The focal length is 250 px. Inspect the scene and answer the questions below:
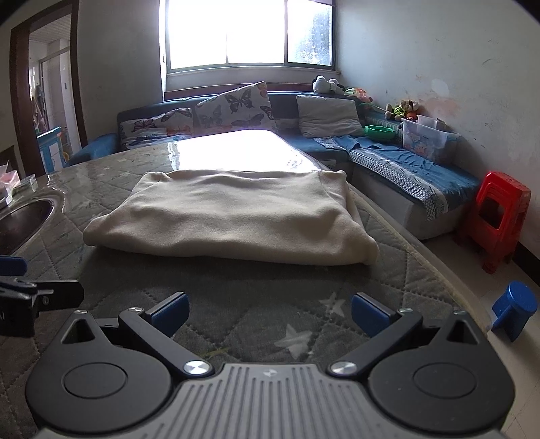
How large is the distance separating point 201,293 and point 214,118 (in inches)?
75.61

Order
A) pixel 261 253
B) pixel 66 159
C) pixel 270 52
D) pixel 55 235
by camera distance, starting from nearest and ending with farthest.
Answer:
pixel 261 253 < pixel 55 235 < pixel 270 52 < pixel 66 159

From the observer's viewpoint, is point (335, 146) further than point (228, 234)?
Yes

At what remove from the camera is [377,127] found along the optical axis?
6.108ft

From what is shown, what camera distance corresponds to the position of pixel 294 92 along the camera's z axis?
210.2cm

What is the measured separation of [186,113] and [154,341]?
6.722 ft

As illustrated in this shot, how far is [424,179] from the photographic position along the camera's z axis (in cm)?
119.9

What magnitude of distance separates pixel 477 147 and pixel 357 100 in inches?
49.59

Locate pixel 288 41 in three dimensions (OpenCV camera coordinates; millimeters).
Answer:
(223, -2329, 2349)

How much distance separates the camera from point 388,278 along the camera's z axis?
0.619 feet

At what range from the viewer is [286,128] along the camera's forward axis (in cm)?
205.4

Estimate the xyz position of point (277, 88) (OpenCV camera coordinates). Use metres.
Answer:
(0.082, -1.553, 2.335)

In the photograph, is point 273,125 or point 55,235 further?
point 273,125

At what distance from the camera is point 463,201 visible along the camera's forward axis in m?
1.086

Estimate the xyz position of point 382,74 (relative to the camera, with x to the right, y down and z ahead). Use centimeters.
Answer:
(113.4, -161.0, 195.2)

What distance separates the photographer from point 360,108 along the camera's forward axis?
6.937ft

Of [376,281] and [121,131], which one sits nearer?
[376,281]

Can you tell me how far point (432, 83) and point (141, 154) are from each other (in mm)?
2149

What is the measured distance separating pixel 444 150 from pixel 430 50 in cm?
91.8

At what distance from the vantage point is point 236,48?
2.271 metres

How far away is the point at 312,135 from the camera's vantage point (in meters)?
1.942

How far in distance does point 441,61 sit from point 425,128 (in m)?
0.666

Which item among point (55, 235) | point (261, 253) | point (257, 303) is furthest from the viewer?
point (55, 235)
